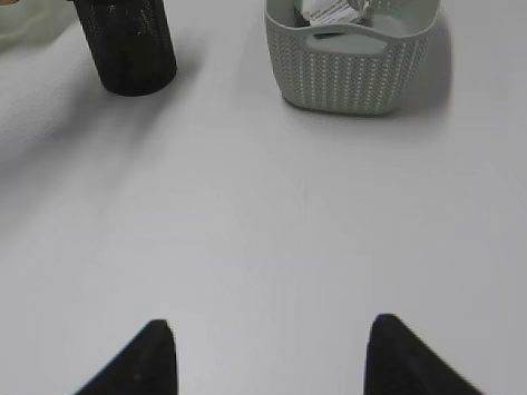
* **end effector lateral offset to the basket @ column 354, row 69 (inches; count left as positive):** -3.0
* **approach-axis distance from the gripper tips to the basket @ column 354, row 69 (inches):** 15.1
